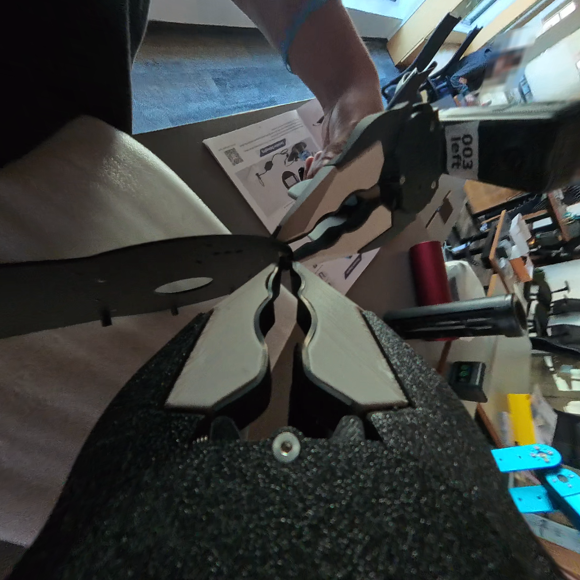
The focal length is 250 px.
depth from camera for the point at x=465, y=218
(Unit: inches) No need to be exact. Reply in plain English.
Relative to the camera, the point at x=465, y=218 sits at a depth of 158 inches.
Which object has the greater depth, the point at x=562, y=322 or the point at x=244, y=118? Reply in plain English.
Of the point at x=562, y=322 and the point at x=244, y=118, the one with the larger depth is the point at x=562, y=322.
How far does the point at x=556, y=171 lie from the point of view of this shot? (Unit: inches) No need to be exact. Reply in plain English.
Along the camera's viewing axis, the point at x=556, y=171 is 5 inches out.
I need the actual distance from the point at x=465, y=218 to the point at x=562, y=224, not the on-screen one. (Unit: inches) No need to be exact. Reply in plain English.
The vector from the point at x=465, y=218 to the point at x=562, y=224 has a length of 47 inches.
Please tell me the depth of the point at x=562, y=224 as seen from the camera. (Unit: inches) No need to be exact. Reply in plain English.
The estimated depth of the point at x=562, y=224 from the camera is 117 inches.
The point at x=124, y=388 — depth? (Unit: inches) No need to be exact. Reply in plain English.
The distance from the camera to the point at x=124, y=388 is 3 inches.
